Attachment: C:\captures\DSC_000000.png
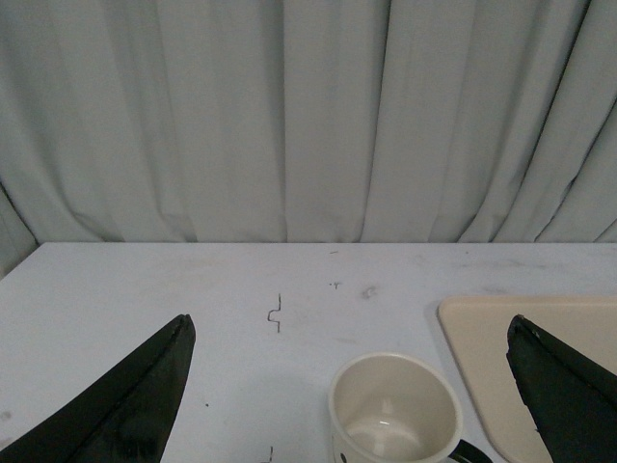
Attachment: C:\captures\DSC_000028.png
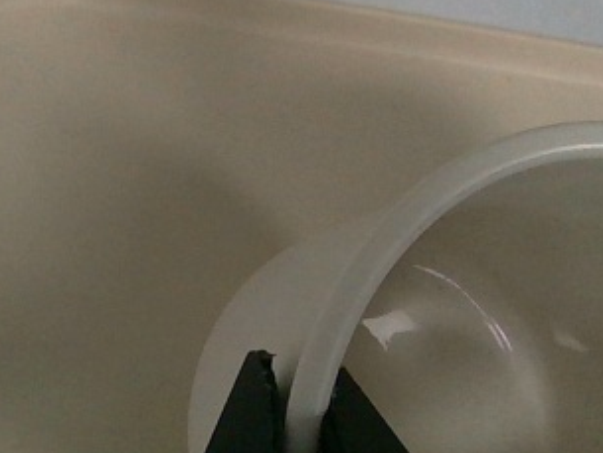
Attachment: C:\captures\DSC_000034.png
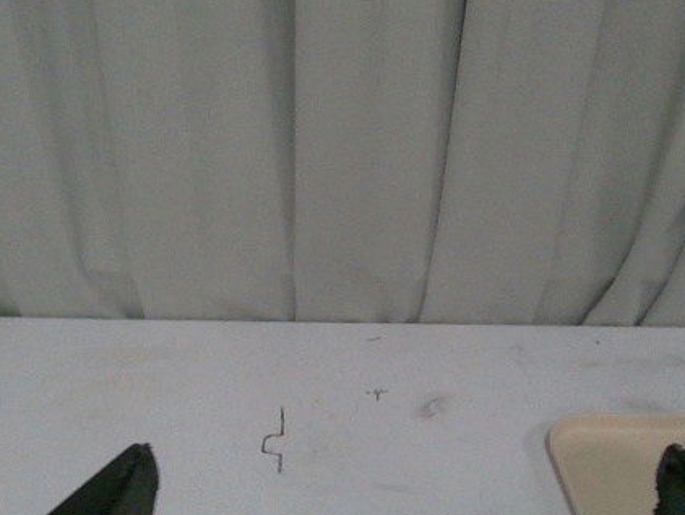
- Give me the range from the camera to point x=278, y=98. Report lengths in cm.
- Seen from the camera, point x=278, y=98 lies at a depth of 50.8 centimeters.
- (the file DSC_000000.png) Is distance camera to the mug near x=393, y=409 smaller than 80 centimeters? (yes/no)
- Yes
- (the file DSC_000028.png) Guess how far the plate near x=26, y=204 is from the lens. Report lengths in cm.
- The camera sees the plate near x=26, y=204 at a depth of 20.3 centimeters.
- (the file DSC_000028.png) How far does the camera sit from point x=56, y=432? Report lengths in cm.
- Relative to the camera, point x=56, y=432 sits at a depth of 18.6 centimeters.
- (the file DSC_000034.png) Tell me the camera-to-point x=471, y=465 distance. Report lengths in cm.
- Relative to the camera, point x=471, y=465 sits at a depth of 45.8 centimeters.
